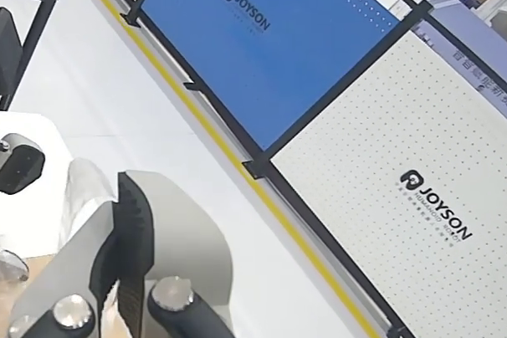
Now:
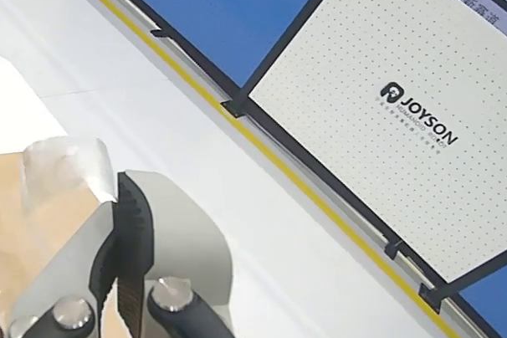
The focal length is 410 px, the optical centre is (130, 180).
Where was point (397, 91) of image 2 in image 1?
[417, 179]
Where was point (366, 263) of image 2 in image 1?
out of view
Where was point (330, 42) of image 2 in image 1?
[355, 119]
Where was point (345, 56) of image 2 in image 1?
[369, 135]
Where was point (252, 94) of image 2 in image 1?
[273, 159]
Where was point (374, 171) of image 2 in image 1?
[385, 251]
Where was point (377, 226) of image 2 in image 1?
[382, 308]
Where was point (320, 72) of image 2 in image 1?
[343, 146]
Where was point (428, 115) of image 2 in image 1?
[445, 208]
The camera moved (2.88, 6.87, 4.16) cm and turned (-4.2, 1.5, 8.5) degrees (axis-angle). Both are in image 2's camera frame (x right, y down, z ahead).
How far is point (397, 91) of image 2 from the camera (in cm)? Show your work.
In image 1: (417, 179)
Lens distortion: too large to triangulate
Estimated depth ~ 189.2 cm
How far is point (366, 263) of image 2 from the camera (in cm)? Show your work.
In image 1: out of view, so can't triangulate
Estimated depth ~ 195.2 cm
